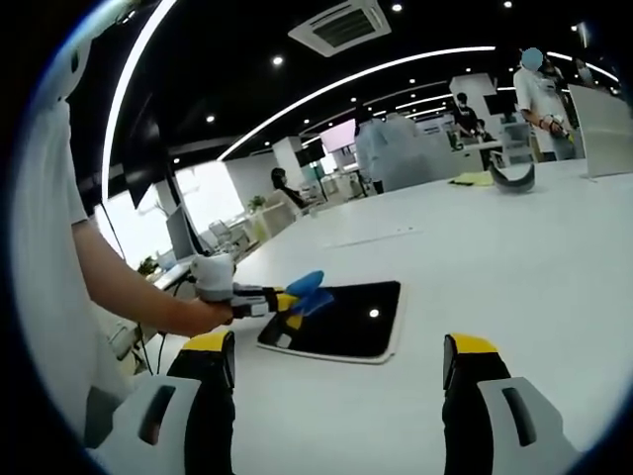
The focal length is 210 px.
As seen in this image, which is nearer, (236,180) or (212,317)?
(212,317)

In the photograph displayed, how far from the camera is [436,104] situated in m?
4.678

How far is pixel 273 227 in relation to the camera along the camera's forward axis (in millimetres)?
3911

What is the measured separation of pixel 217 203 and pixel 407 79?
5824 millimetres

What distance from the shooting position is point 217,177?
15.503 ft

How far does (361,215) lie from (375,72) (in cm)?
451.2

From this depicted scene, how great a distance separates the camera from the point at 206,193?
4447 millimetres

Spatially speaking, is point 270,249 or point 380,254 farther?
point 270,249

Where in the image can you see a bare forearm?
[138, 288]

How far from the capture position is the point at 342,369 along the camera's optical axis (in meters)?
0.219

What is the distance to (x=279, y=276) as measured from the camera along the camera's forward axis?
1.844 feet

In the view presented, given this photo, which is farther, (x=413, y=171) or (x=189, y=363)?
(x=413, y=171)

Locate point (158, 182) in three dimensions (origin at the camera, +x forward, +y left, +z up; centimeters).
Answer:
(333.8, 385.5, 134.7)

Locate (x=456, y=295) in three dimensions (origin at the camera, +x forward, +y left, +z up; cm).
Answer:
(25.3, -17.9, -7.5)

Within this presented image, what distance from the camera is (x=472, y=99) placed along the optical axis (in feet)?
11.163

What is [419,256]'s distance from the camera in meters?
0.390

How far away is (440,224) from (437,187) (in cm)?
44.1

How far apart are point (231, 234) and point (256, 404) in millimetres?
4216
